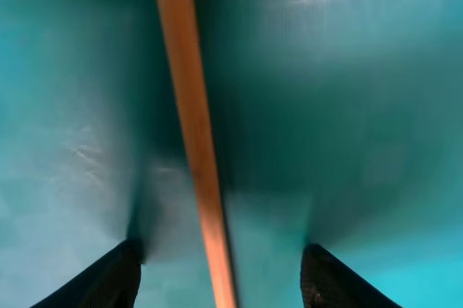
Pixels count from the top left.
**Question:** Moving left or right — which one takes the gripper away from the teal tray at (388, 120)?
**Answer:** Left

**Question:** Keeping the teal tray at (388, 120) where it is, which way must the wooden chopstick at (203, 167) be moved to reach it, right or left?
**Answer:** Right

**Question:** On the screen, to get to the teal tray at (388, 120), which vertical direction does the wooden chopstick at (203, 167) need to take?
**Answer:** Up

